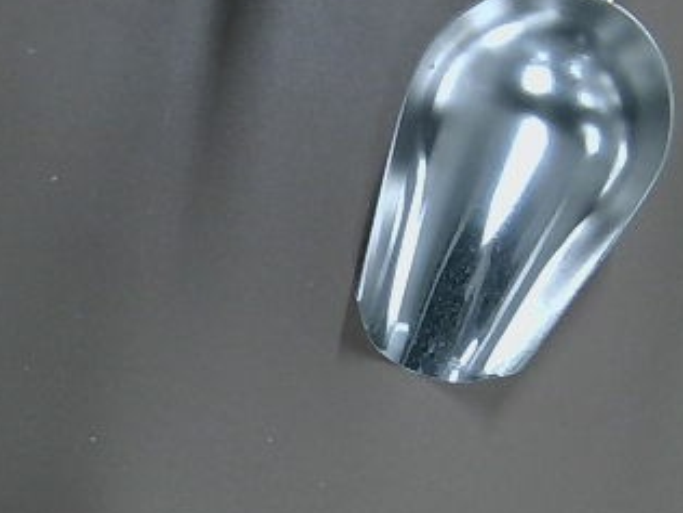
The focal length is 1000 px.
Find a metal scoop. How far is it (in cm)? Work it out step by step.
Location: (537, 115)
Edges: (422, 59), (656, 177)
Size in the image = sqrt((656 - 422)**2 + (177 - 59)**2) = 262 px
Physical size ~ 9.7 cm
Depth = focal length * physical size / size in the image = 1000 * 9.7 / 262 = 37.0 cm
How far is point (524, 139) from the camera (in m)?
0.381
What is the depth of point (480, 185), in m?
0.380
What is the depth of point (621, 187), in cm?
37.6
